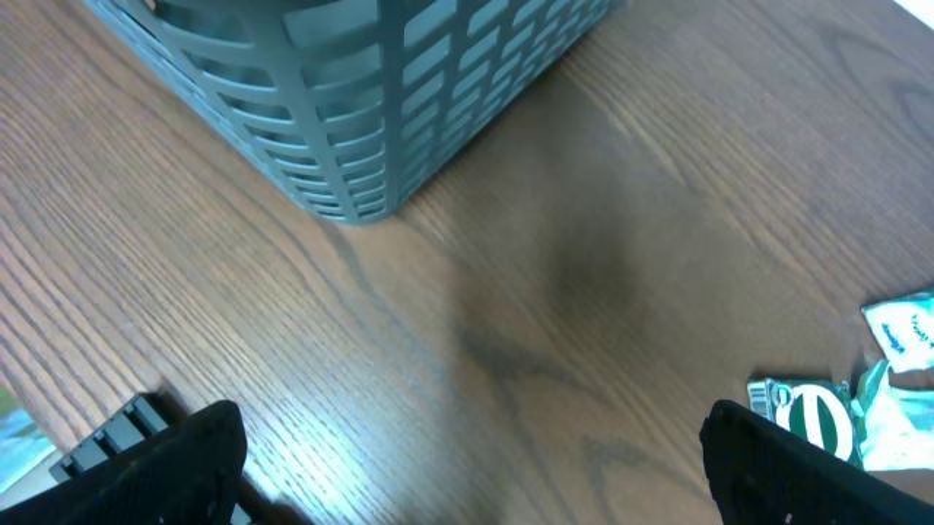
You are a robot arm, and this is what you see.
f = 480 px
Measured only along the gripper's pointing direction, how far away from the fingertips is the barcode located at (756, 388)?
A) 9.0 cm B) 4.1 cm C) 1.9 cm D) 19.4 cm
Answer: D)
Measured only along the gripper's pointing direction, how far away from the fingertips is the packet located at (899, 318)?
A) 7.5 cm B) 13.2 cm C) 23.2 cm
Answer: C)
Estimate how far the barcode located at (756, 388) sits to the left or right of the gripper tips.
A) left by 20.6 cm B) right by 20.6 cm
Answer: B)
What lateral correction lines the TCP up with the packet located at (899, 318)?
A) left by 32.6 cm B) right by 32.6 cm
Answer: B)
